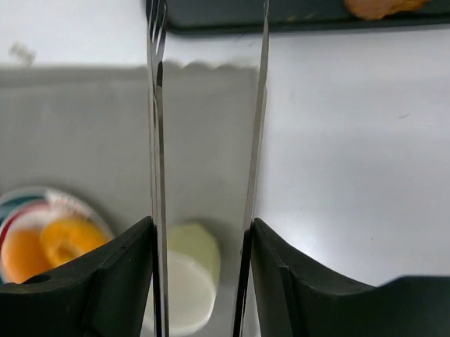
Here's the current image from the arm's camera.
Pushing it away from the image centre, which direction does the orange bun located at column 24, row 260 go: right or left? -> left
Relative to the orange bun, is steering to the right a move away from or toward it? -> away from
